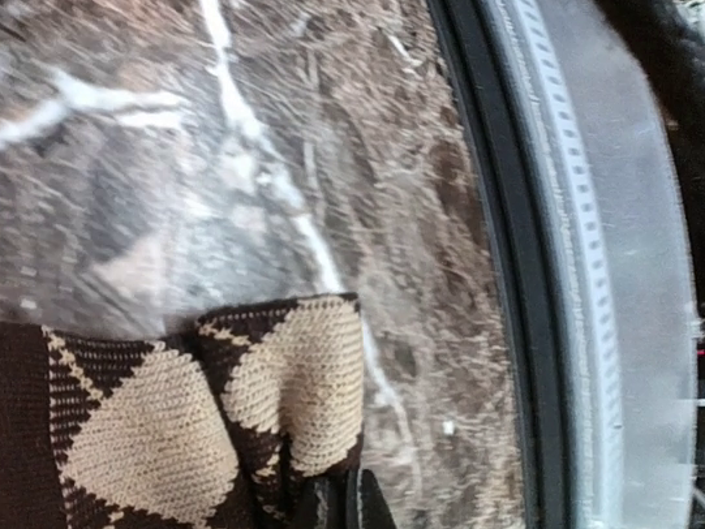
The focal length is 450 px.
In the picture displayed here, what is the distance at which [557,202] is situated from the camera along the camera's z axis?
201mm

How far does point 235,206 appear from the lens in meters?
0.101

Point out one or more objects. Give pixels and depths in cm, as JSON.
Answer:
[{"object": "brown-and-beige diamond sock", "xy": [160, 433], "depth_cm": 7.1}]

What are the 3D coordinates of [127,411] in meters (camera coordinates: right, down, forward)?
(-0.039, 0.026, 0.069)

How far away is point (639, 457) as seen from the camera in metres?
0.279

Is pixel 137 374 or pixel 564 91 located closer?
pixel 137 374

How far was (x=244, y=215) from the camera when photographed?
10.2cm

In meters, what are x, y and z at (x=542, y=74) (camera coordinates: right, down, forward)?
(0.107, -0.104, 0.218)

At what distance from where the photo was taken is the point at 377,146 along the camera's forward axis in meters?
0.133

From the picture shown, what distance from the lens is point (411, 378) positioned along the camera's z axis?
5.15 inches

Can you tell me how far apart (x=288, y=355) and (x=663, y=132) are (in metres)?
0.636

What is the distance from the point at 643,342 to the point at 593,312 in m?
0.119

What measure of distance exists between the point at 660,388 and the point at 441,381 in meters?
0.321

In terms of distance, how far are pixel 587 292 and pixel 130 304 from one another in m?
0.215

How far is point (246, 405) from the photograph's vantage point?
3.13 inches

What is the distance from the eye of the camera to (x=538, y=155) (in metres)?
0.199

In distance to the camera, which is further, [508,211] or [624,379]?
[624,379]

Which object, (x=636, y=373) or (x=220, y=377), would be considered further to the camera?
(x=636, y=373)
